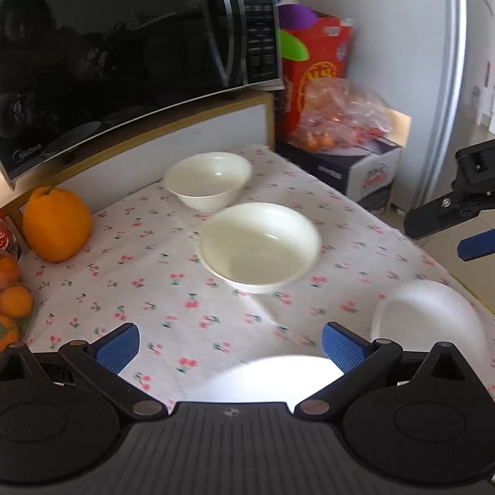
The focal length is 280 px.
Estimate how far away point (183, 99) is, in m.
0.359
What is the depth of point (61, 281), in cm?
30.9
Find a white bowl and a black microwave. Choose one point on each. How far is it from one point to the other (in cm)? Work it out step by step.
White bowl: at (259, 246), depth ~ 32.2 cm
Black microwave: at (58, 72), depth ~ 23.8 cm
Difference across the image ~ 31.8 cm
Depth difference = 32.2 - 23.8 = 8.4 cm
Distance = sqrt(difference across the image**2 + depth difference**2) = sqrt(31.8**2 + 8.4**2) = 32.9 cm
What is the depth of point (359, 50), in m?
0.582
